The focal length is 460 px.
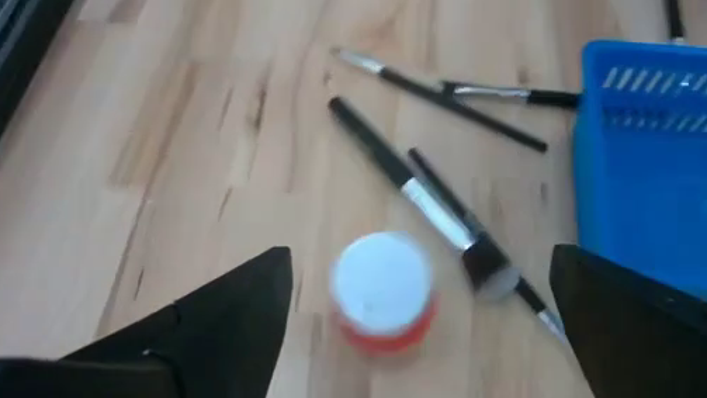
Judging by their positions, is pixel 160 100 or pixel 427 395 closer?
pixel 427 395

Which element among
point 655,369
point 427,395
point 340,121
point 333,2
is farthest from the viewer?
point 333,2

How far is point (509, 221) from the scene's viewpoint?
0.229 metres

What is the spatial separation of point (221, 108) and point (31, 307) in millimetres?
137

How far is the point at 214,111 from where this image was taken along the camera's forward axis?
272mm

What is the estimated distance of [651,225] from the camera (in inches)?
8.70

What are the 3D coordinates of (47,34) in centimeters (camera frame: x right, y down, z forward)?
(-19.6, -10.6, 30.2)

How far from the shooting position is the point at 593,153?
180 millimetres

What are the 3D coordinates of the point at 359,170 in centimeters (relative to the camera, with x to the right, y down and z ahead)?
(0.4, -1.5, 24.8)

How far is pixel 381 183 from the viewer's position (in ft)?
0.801

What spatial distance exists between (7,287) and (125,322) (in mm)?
65

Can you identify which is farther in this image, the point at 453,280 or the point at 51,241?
the point at 51,241

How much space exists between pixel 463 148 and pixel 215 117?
0.144 metres

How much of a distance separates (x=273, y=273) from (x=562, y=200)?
0.619 feet

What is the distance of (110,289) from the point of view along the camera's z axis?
0.762 ft

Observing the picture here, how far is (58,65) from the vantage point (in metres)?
0.296

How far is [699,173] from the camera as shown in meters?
0.230

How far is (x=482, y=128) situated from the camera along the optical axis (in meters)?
0.253

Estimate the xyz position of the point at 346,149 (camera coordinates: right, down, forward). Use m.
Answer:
(-0.003, -0.027, 0.254)

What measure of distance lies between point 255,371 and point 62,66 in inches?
11.41

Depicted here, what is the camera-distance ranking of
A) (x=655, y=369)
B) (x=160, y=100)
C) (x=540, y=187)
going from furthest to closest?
(x=160, y=100) → (x=540, y=187) → (x=655, y=369)

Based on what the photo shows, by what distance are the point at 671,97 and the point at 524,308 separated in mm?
130

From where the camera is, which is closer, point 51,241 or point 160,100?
point 51,241
